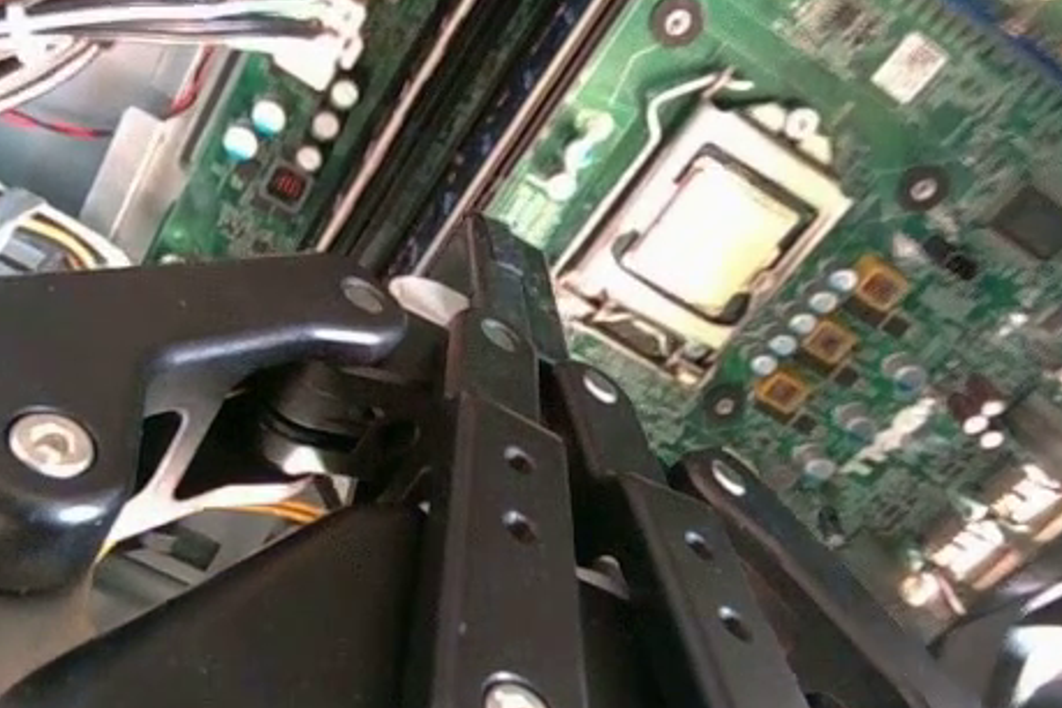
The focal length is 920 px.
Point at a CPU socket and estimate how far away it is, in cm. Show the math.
Pixel: (706, 225)
Opposite edges: (605, 338), (781, 144)
Size in the image = √((781 − 605)² + (338 − 144)²) = 262 px
Physical size ≈ 6.5 cm
Depth = focal length × physical size ÷ size in the image = 920 × 6.5 ÷ 262 = 22.8 cm
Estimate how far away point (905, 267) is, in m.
0.233
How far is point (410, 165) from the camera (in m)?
0.220
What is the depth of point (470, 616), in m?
0.072
